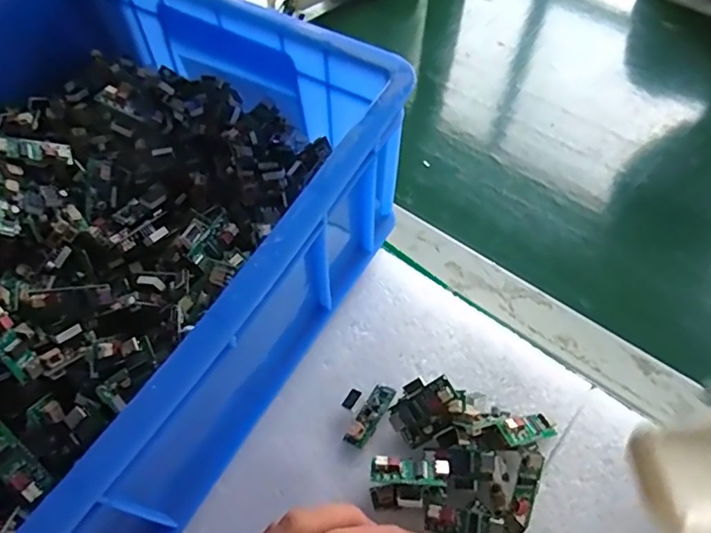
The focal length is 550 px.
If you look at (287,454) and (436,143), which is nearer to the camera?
(287,454)

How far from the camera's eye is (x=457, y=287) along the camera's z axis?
0.392 metres

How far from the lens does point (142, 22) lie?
1.189 feet

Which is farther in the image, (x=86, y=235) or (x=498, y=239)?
(x=498, y=239)

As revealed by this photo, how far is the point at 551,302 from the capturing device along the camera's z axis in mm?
390

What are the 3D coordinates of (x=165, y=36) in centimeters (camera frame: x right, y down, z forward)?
(-12.8, -15.4, 36.4)

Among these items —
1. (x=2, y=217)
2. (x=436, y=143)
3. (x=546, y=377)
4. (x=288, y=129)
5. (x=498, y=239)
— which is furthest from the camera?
(x=436, y=143)

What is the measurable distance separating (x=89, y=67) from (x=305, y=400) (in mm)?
264

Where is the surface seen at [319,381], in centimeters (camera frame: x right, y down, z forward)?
(-2.1, 6.8, 32.3)

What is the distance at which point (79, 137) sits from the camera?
327 millimetres

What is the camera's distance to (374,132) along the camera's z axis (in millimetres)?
260

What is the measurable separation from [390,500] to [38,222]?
23.6 cm

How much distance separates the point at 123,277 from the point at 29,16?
0.598 feet

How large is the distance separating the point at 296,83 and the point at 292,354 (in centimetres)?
16.2

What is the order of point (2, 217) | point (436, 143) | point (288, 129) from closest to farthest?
point (2, 217) → point (288, 129) → point (436, 143)

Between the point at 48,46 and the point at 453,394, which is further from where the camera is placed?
the point at 48,46

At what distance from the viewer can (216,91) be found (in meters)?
0.347

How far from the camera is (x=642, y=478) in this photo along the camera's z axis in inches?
8.75

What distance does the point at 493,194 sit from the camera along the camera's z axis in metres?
0.451

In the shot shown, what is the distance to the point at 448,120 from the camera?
48.4cm

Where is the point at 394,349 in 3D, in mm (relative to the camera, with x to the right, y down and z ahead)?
(24, 50, 335)

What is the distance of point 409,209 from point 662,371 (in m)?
0.208

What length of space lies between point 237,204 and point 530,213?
23.8 cm
